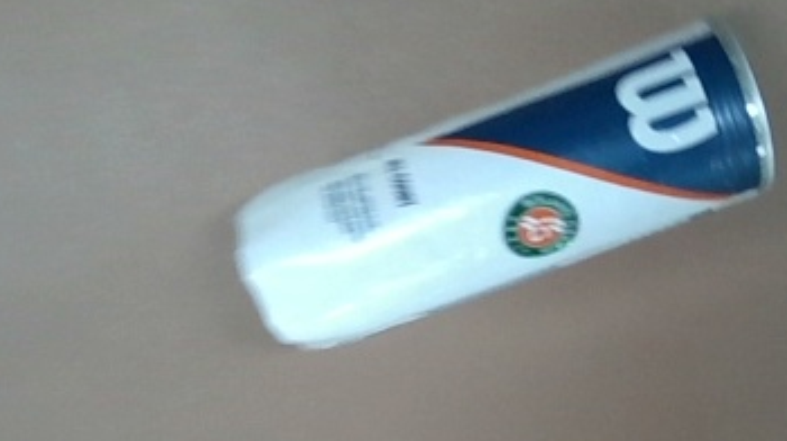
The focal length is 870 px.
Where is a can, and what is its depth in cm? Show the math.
Pixel: (504, 194)
Edges: (248, 289), (759, 96)
Apparent size = √((759 - 248)² + (289 - 96)²) = 546 px
True size ≈ 20.9 cm
Depth = focal length × true size / apparent size = 870 × 20.9 / 546 = 33.3 cm
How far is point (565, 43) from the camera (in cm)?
38.3
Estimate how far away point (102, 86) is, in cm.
38.2
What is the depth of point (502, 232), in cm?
33.6
